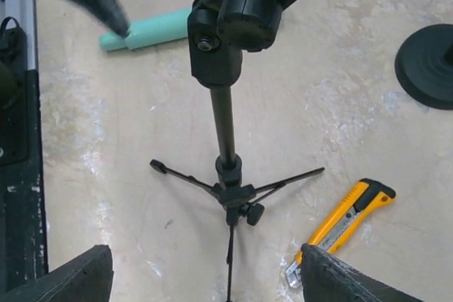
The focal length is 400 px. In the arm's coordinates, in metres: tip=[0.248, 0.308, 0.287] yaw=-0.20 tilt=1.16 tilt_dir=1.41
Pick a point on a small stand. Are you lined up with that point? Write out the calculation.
Small stand: at (446, 65)
Spot straight below the gripper: (231, 300)
Offset right in the picture ~ 0.249 m
Offset up in the picture ~ 0.251 m
Picture right, in the arm's axes = (cos(yaw), sin(yaw)) = (cos(-0.20), sin(-0.20)) = (0.980, -0.199)
Picture up, in the arm's axes = (-sin(yaw), cos(yaw)) = (0.199, 0.980)
Move = offset right * picture right + offset up * picture up = 0.249 * (0.980, -0.199) + 0.251 * (0.199, 0.980) = (0.294, 0.196) m
Target = tip + move = (0.248, 0.308) + (0.294, 0.196) = (0.542, 0.504) m
Distance to move = sqrt(0.294**2 + 0.196**2) = 0.353 m
Lined up (within 0.02 m)? 0.353 >= 0.02, so no
